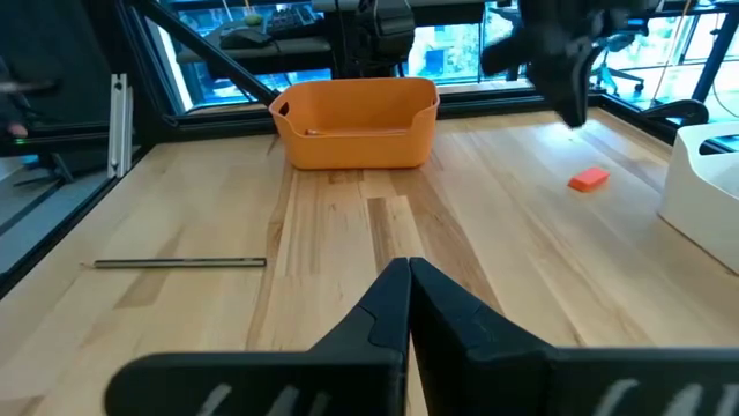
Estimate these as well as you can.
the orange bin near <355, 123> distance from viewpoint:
22.5 in
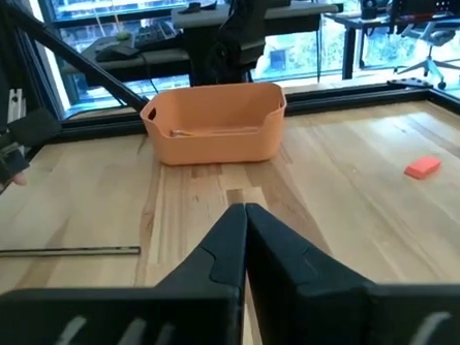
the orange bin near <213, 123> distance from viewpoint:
23.2 in
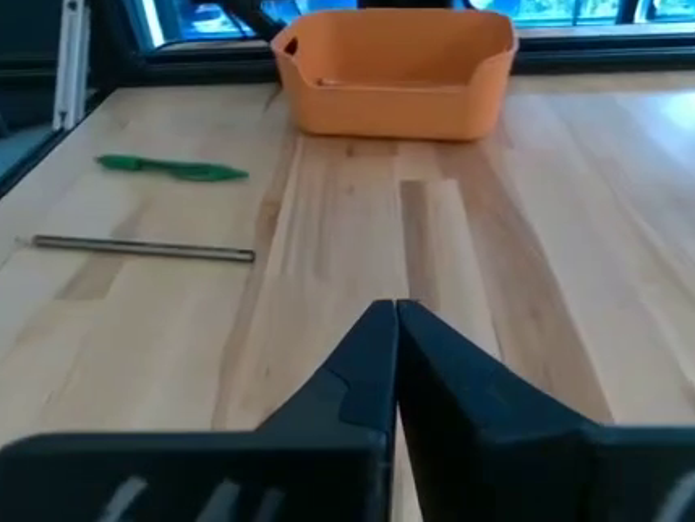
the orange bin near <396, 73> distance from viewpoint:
21.6 in
